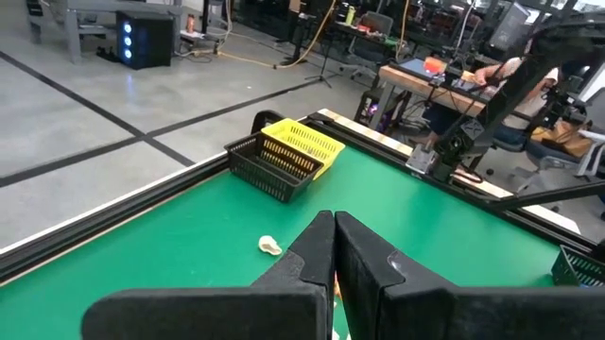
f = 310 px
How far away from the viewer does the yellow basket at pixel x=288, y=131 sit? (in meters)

0.687 m, roughly.

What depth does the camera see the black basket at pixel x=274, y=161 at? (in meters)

About 0.617 m.

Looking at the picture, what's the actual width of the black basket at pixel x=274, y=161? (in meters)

Approximately 0.156 m.

